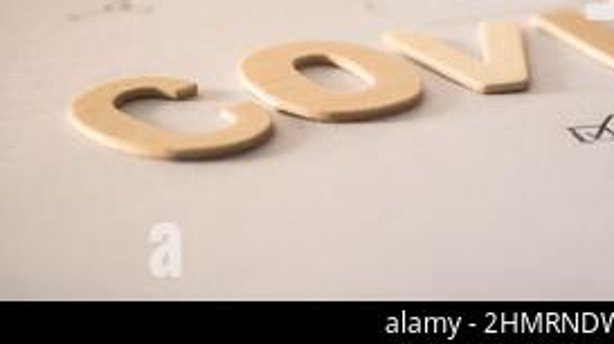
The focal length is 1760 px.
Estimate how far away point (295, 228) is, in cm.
24.2
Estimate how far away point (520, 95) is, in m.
0.284
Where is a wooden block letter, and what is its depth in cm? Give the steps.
Location: (156, 138)
Opposite edges: (70, 109), (268, 136)
Size in the image = √((268 - 70)² + (136 - 109)²) = 200 px
Actual size ≈ 3.0 cm
Distance from the camera = focal length · actual size / size in the image = 1760 · 3.0 / 200 = 26.4 cm
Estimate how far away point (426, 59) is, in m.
0.294
